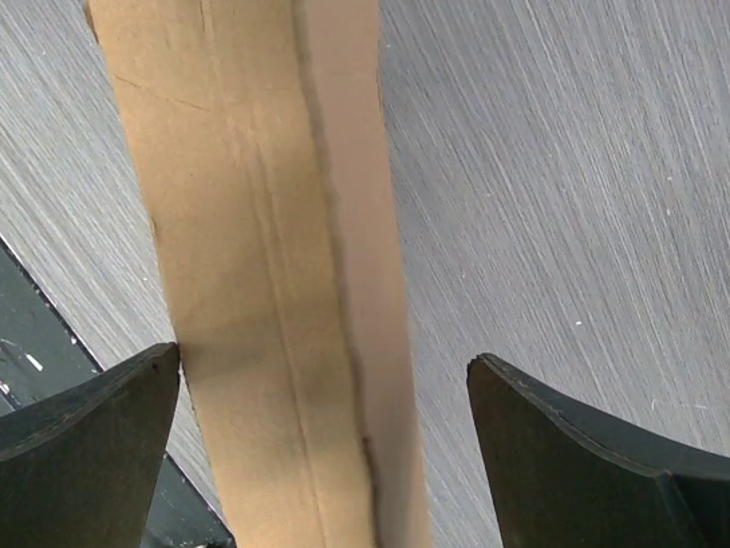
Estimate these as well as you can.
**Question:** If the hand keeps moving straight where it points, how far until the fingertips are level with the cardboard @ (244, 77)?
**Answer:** 1.5 in

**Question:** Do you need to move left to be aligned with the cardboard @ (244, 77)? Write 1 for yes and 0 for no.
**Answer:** 1

